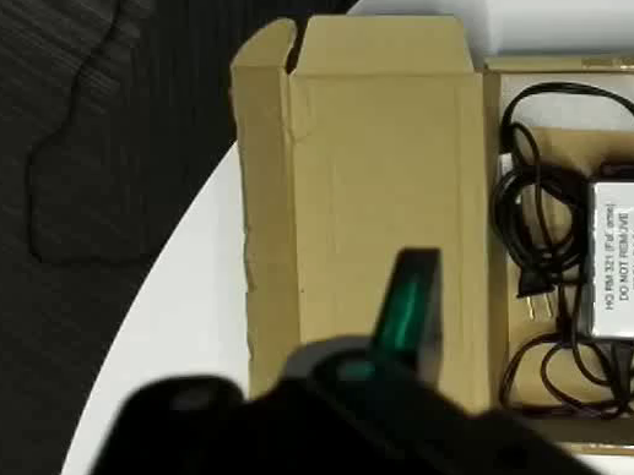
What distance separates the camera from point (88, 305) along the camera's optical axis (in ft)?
5.973

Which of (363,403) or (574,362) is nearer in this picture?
(363,403)

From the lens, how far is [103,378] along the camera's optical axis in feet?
2.600

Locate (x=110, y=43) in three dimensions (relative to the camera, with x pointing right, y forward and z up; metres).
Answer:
(-0.355, 1.689, 0.347)

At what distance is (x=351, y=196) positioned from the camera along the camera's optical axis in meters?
0.589

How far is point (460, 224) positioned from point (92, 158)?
4.156ft

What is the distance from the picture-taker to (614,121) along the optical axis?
56.6 centimetres

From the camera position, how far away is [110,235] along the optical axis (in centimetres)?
177.0

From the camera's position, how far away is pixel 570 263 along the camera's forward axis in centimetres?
59.1

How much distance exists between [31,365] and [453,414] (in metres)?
1.892

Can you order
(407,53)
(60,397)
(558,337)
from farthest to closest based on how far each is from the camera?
1. (60,397)
2. (558,337)
3. (407,53)

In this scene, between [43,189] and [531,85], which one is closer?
[531,85]

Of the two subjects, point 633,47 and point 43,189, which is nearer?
point 633,47

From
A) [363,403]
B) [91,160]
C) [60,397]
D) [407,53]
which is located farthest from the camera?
[60,397]

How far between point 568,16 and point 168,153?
3.883ft

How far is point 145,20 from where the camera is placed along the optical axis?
65.06 inches

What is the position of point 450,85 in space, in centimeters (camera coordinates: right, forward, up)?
(8.6, 57.7, 9.9)

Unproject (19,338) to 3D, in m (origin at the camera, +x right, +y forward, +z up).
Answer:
(-0.551, 1.896, -0.189)

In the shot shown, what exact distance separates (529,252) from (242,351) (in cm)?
25.6

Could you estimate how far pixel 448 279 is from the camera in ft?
1.965

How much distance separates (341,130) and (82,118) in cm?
124.7

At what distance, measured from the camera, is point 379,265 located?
59.7 centimetres

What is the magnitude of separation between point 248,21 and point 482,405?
110.3cm
